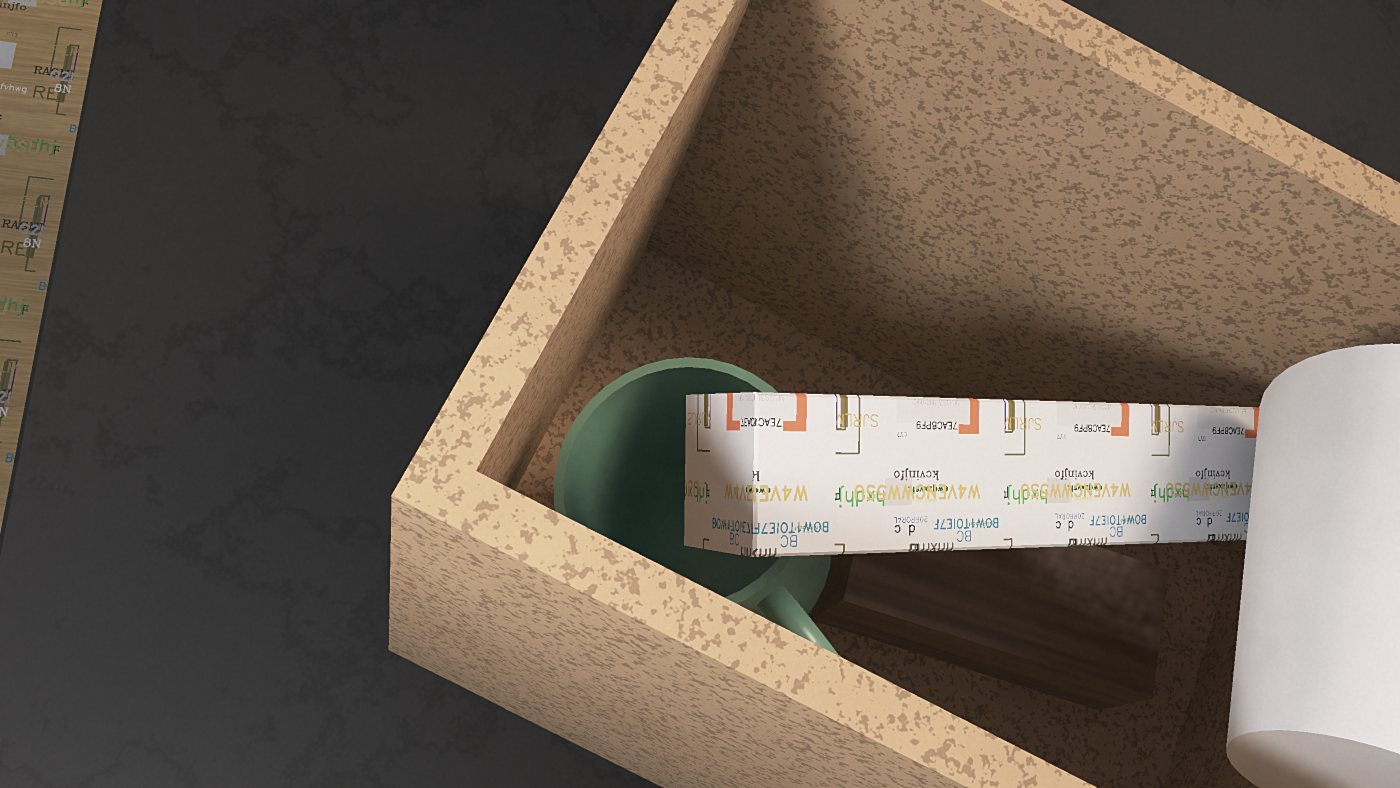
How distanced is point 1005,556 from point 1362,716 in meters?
0.186

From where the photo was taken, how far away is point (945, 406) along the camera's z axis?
14.30 inches

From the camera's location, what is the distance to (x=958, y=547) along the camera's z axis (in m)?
0.364

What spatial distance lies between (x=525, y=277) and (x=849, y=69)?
0.147 meters

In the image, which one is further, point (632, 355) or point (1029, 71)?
point (632, 355)

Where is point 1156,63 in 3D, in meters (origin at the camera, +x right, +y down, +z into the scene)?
(0.121, -0.088, 0.363)

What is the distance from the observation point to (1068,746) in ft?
1.726

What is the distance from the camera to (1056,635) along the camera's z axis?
496 millimetres

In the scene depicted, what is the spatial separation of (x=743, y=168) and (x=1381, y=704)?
259 millimetres

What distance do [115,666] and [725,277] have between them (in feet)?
0.868

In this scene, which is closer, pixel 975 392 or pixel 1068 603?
pixel 1068 603

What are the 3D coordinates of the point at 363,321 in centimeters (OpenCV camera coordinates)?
(-12.9, -2.8, 52.3)

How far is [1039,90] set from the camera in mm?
378

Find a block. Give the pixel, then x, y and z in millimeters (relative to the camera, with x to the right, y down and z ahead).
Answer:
(1012, 614), at (113, 80, 495)

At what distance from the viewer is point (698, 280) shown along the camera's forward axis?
556 millimetres

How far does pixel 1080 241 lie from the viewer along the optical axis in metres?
0.429

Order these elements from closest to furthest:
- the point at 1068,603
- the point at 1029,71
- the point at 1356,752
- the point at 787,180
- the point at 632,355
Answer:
the point at 1356,752 → the point at 1029,71 → the point at 787,180 → the point at 1068,603 → the point at 632,355

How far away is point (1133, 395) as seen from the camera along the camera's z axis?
494mm
